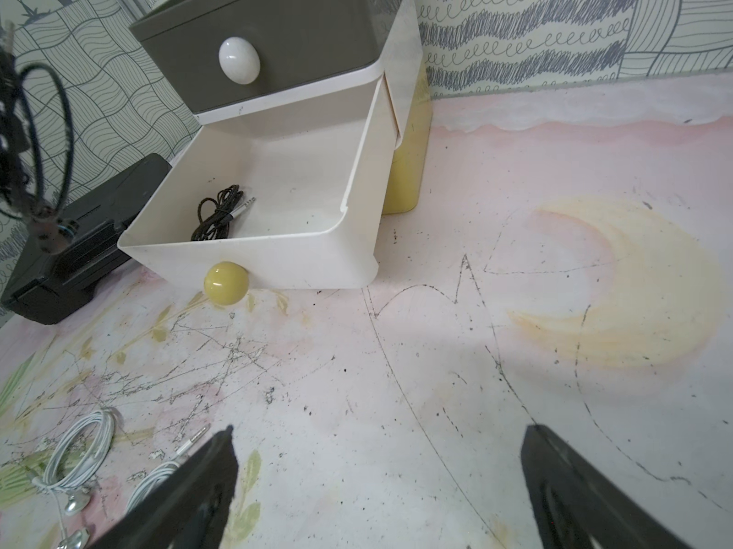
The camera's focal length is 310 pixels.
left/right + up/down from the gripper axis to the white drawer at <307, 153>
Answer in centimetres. The sideways and vertical offset from the gripper's axis to the white drawer at <307, 153> is 7.6 centimetres left and 4.5 centimetres up.
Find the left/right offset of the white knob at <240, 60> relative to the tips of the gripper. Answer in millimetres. Maybe 104 millimetres left.
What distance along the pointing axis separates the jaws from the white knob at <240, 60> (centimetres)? Around 20.4 centimetres to go.
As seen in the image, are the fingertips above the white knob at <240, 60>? No.
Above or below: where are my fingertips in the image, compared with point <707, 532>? The fingertips appear above point <707, 532> in the image.
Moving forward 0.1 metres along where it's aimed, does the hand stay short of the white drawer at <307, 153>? yes
